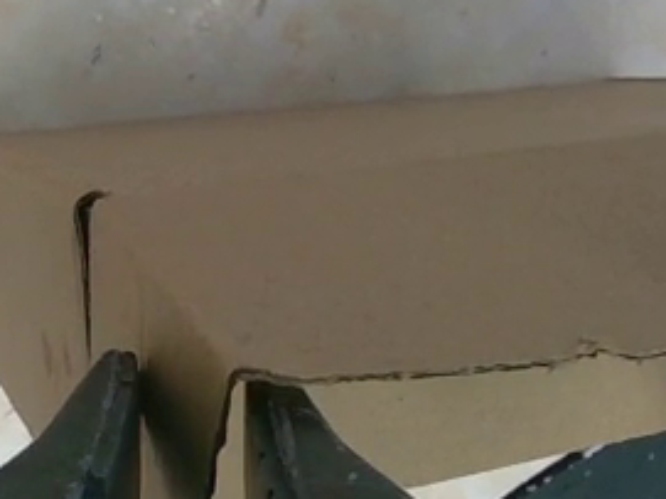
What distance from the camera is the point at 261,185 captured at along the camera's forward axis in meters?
0.175

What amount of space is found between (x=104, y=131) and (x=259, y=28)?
80 millimetres

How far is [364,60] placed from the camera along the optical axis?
0.385 metres

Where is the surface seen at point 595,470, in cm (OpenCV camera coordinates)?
(10.8, 9.2, 46.2)

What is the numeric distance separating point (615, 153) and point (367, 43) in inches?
7.60

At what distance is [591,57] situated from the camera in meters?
0.430

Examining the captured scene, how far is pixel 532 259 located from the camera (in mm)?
171

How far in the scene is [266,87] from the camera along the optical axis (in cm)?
36.9

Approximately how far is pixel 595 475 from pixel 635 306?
31.2 cm

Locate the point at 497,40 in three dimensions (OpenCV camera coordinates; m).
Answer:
(0.060, -0.078, 0.409)

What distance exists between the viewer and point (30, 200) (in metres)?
0.220

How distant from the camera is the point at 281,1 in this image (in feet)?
1.203

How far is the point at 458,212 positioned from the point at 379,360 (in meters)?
0.040

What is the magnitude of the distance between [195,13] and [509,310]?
0.224 m

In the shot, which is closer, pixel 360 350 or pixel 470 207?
pixel 360 350

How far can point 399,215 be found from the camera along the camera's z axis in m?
0.173

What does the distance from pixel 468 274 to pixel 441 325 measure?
0.55 inches

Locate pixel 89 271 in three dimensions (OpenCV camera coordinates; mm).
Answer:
(-43, 4, 182)

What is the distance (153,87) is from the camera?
0.351 metres
